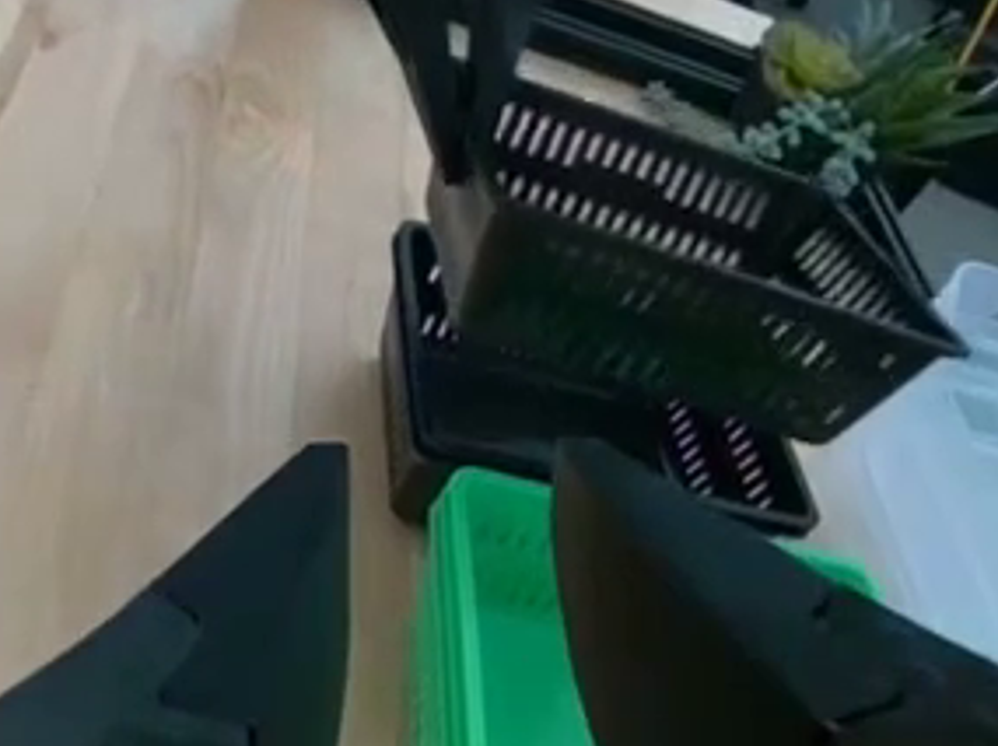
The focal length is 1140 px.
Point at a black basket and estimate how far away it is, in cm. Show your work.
Location: (663, 267)
Endpoints: (431, 188), (930, 362)
Size in pixels = sqrt((930 - 431)^2 + (362 - 188)^2) = 528 px
Real size ≈ 16.4 cm
Distance from the camera = focal length * real size / size in pixels = 1140 * 16.4 / 528 = 35.4 cm
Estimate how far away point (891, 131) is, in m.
0.63
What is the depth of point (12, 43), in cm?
52.7
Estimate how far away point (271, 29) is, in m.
0.62
